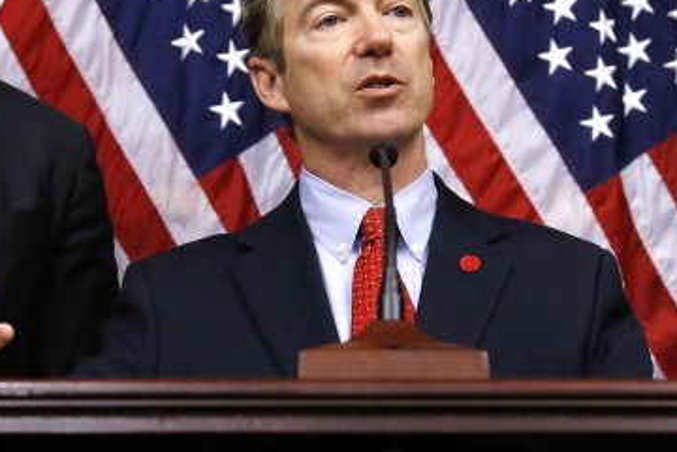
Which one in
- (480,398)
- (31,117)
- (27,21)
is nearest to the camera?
(480,398)

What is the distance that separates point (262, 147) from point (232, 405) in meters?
2.02

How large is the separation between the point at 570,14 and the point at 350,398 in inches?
84.2

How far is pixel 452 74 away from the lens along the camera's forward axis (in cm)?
333

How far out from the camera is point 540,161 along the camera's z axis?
3302 mm

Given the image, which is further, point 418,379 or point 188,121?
point 188,121

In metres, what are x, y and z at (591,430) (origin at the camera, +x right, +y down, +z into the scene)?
(0.19, 0.15, 1.34)

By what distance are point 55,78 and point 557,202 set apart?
0.95 metres

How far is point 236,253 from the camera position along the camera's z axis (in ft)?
8.30

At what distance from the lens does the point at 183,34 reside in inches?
132

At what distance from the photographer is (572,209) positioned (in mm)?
3282

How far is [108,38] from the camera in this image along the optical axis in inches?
132

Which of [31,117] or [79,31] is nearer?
[31,117]

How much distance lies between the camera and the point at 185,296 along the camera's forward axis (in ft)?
8.03

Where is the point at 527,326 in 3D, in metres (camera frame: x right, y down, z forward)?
(0.25, 0.13, 2.34)

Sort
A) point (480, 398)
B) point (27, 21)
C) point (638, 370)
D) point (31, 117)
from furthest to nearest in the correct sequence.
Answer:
1. point (27, 21)
2. point (31, 117)
3. point (638, 370)
4. point (480, 398)

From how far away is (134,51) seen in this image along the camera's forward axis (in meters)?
3.34

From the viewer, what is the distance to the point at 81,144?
112 inches

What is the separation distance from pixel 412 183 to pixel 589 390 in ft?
4.17

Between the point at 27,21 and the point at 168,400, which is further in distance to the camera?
the point at 27,21

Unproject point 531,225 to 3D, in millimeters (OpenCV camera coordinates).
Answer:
(277, -1, 2569)

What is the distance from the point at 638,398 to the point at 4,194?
4.97ft

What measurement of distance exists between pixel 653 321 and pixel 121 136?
1.03 meters
